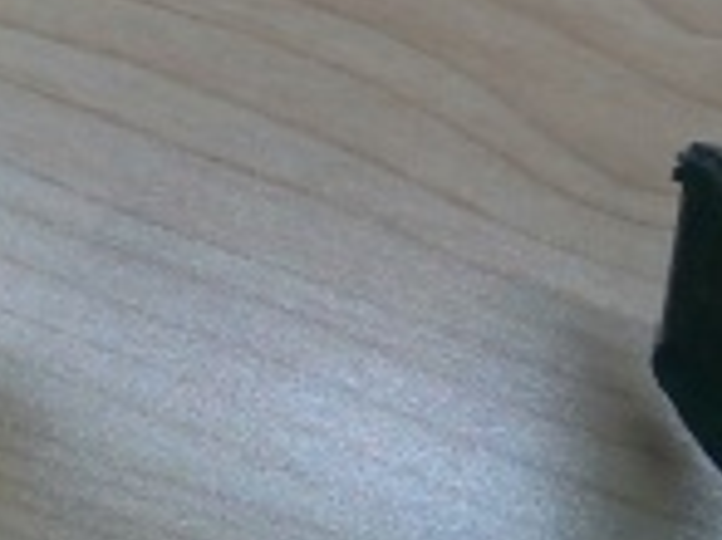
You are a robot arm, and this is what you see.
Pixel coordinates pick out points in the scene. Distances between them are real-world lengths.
How far apart, point to point, are the point at 252,203 and the point at 704,213? Answer in a sentence. The segment joining the point at 252,203 and the point at 704,213 has a length of 5.1 cm.
How far apart, point to point, are the point at 51,267 and the point at 410,90? Answer in a sentence. The segment joining the point at 51,267 and the point at 410,90 has a length of 4.8 cm.
How far apart, point to point, are the point at 189,468 and the point at 449,532? Answer in a sentence. The segment joining the point at 189,468 and the point at 449,532 has a length of 2.6 cm.
How far into the scene is the point at 189,468, counting from the camera? Answer in a sentence. The z-distance from the camera to the point at 189,468 is 10.9 cm.
Compute the depth difference, the point at 410,90 minus the point at 704,213. Answer in a sentence. Measured from the camera, the point at 410,90 sits behind the point at 704,213 by 3.9 cm.
